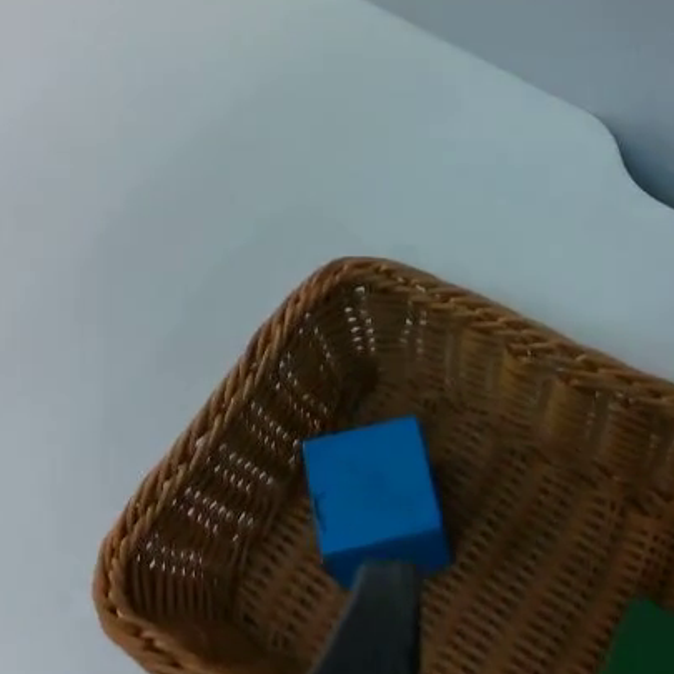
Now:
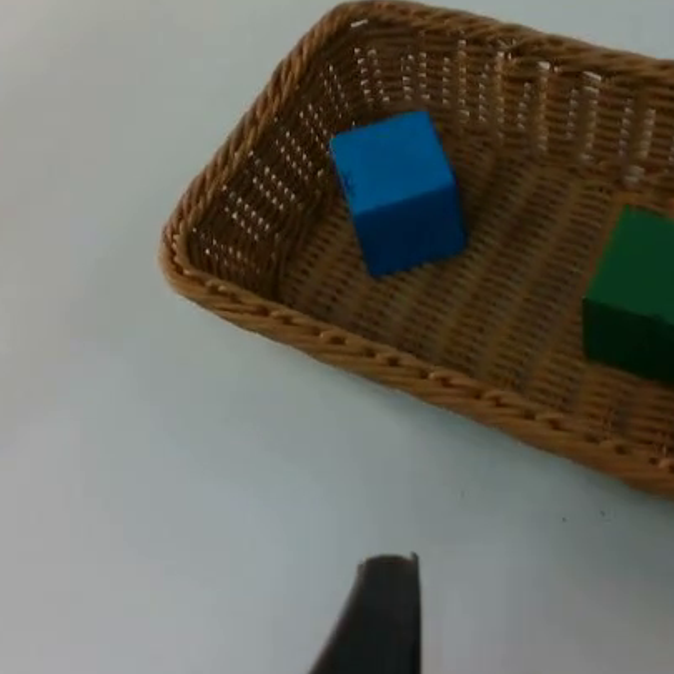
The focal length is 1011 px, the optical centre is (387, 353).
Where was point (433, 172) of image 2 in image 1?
[415, 510]
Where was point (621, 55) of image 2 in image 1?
[647, 380]
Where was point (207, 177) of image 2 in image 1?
[159, 479]
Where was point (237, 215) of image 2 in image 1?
[193, 511]
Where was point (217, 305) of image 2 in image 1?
[153, 666]
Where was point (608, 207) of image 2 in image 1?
[618, 531]
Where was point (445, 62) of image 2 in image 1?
[447, 337]
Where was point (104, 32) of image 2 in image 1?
[78, 208]
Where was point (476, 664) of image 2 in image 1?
out of view
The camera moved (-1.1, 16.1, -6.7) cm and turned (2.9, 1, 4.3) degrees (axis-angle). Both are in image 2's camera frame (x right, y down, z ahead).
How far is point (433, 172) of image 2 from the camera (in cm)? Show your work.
In image 1: (415, 510)
Lens distortion: small
Corrected for the turn = (415, 510) rotated by (-2.9, -1, -4.3) degrees = (411, 561)
Shift in y = 561 - 172 = 389 px
Pixels from centre = 561 - 353 = 208 px
Depth = (focal length * move down - pixels from centre * move ahead) / shift = (1011 * 16.1 - 208 * (-6.7)) / 389 = (16277.1 - (-1393.6)) / 389 = 17670.7 / 389 = 45.4 cm
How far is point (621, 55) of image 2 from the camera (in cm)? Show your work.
In image 1: (647, 380)
Lens distortion: small
Corrected for the turn = (647, 380) rotated by (-2.9, -1, -4.3) degrees = (632, 412)
Shift in y = 412 - 55 = 357 px
Pixels from centre = 412 - 353 = 59 px
Depth = (focal length * move down - pixels from centre * move ahead) / shift = (1011 * 16.1 - 59 * (-6.7)) / 357 = (16277.1 - (-395.3)) / 357 = 16672.4 / 357 = 46.7 cm
